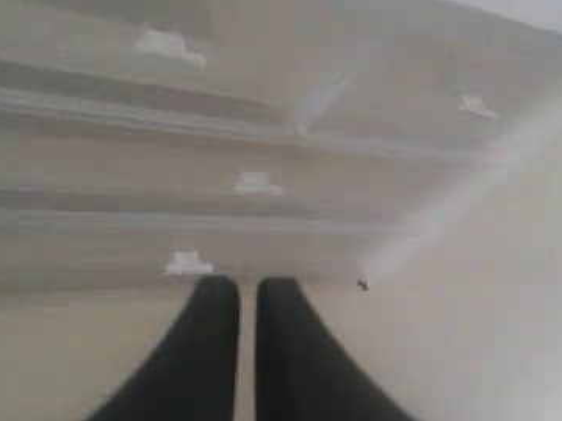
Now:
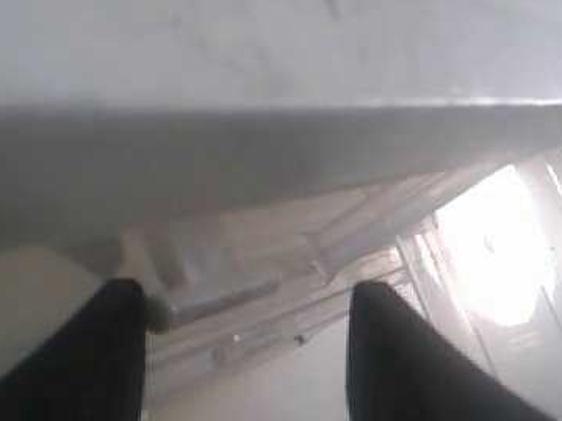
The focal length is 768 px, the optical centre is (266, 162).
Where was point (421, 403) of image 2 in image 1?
on the gripper
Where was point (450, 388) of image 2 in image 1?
on the gripper
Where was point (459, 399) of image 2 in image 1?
on the gripper
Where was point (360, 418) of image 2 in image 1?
on the gripper
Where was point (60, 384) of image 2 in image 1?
on the gripper
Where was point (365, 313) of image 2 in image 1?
on the gripper
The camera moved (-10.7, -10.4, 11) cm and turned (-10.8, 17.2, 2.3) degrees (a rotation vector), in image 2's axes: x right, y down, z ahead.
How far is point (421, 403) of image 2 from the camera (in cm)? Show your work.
In image 1: it moves with the camera, so can't triangulate
Depth by eye: about 8.3 cm
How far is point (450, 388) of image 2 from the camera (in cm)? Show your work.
In image 1: it moves with the camera, so can't triangulate
Depth by eye: about 8.4 cm
